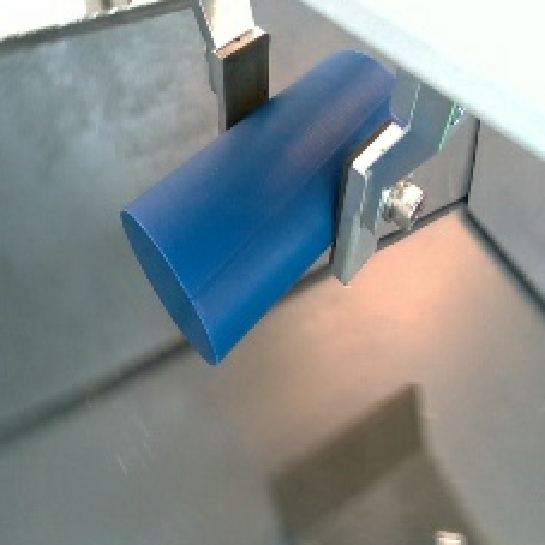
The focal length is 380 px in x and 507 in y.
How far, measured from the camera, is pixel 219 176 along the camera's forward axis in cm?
12.6

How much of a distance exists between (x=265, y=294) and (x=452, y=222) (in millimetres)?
352

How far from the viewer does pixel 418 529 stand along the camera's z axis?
0.842 feet

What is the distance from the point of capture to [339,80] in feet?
0.497

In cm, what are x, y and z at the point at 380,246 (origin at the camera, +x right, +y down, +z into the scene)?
(11.2, -2.1, 39.2)

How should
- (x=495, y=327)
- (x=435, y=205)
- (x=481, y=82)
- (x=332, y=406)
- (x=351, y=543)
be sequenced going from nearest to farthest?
(x=481, y=82)
(x=351, y=543)
(x=332, y=406)
(x=495, y=327)
(x=435, y=205)

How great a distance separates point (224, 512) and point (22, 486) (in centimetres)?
14.8

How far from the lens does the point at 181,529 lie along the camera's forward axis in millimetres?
259

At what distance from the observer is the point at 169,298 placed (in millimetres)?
134

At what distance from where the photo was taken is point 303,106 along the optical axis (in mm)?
143

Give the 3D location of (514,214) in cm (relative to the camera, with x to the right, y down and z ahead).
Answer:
(24.7, -4.4, 38.2)

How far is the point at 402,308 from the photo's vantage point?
355mm

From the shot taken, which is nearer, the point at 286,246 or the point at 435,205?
the point at 286,246

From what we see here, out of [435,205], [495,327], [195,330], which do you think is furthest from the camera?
[435,205]

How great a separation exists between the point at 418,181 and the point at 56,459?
1.266 feet

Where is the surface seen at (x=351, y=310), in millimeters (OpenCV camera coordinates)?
(74, 27, 351)

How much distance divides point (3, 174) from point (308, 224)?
25.9 centimetres

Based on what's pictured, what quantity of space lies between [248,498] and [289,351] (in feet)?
0.320

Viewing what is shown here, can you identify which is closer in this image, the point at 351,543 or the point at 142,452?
the point at 351,543

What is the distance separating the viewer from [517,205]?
1.251 ft

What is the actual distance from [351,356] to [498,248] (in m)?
0.190

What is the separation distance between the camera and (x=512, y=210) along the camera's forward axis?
0.384m

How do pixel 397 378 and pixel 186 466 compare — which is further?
pixel 397 378
